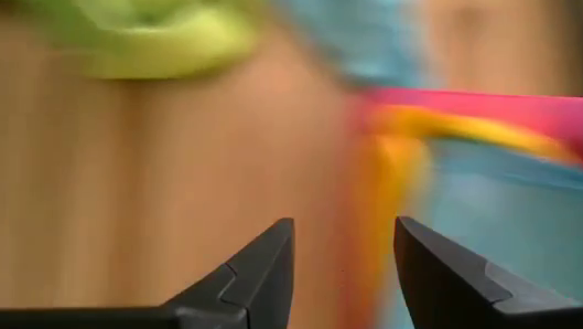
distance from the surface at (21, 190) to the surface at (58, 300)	8.8 cm.
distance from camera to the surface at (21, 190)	27.8 cm.
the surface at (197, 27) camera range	25.0 cm.
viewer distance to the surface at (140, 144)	27.9 cm.
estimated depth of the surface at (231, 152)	27.2 cm.
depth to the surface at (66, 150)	28.2 cm.
